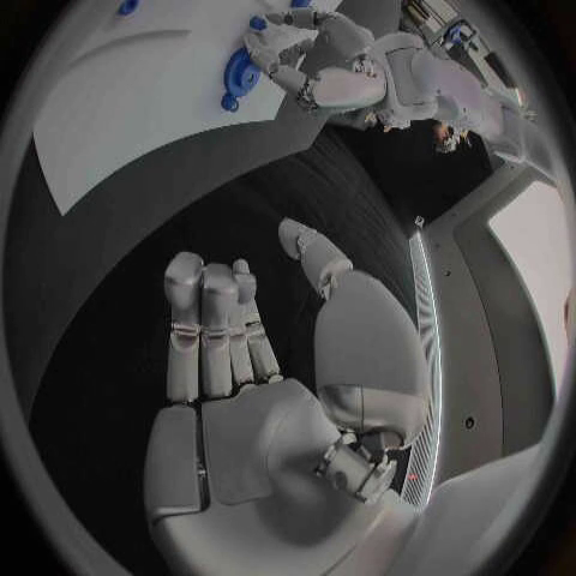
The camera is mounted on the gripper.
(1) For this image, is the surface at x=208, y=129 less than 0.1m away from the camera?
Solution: No
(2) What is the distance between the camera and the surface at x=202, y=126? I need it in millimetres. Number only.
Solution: 170
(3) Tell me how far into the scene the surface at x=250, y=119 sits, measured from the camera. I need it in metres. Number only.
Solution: 0.239
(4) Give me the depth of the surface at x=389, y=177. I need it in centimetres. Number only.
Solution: 255.2
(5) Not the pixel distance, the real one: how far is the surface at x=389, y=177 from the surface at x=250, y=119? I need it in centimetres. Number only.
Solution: 354.1
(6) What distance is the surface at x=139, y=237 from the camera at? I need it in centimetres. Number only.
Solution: 20.6
